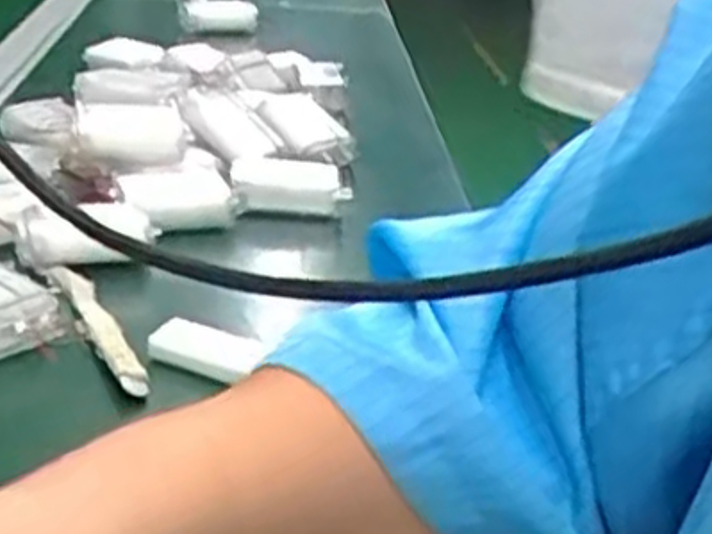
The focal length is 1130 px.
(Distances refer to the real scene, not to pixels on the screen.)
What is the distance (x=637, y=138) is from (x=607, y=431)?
2.93 inches

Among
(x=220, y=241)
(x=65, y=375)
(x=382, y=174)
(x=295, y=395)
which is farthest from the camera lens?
(x=382, y=174)

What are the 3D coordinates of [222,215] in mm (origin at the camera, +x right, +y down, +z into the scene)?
(-71, -27, 596)

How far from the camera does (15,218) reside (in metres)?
0.538

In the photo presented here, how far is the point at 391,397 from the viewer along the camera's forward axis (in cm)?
27.6

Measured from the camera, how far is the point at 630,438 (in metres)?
0.281

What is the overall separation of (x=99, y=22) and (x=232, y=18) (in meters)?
0.155

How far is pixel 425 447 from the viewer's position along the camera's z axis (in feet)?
0.911

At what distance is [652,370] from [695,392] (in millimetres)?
13

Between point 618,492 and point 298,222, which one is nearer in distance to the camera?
point 618,492

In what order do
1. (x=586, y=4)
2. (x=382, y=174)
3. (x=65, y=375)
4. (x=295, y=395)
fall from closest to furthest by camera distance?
(x=295, y=395) → (x=65, y=375) → (x=586, y=4) → (x=382, y=174)

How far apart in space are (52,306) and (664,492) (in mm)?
270

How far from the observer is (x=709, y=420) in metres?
0.260

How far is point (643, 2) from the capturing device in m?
0.616

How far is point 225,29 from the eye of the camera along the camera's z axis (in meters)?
1.039

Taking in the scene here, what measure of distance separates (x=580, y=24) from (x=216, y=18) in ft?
1.557

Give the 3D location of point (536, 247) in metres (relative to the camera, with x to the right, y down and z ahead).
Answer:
(0.048, -0.005, 0.298)

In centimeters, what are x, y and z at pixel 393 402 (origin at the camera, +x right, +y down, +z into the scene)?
(0.9, 3.3, 27.6)

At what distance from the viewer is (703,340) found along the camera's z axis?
26.3cm

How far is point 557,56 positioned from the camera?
679 mm

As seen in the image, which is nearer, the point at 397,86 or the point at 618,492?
the point at 618,492

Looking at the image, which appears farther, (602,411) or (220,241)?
(220,241)
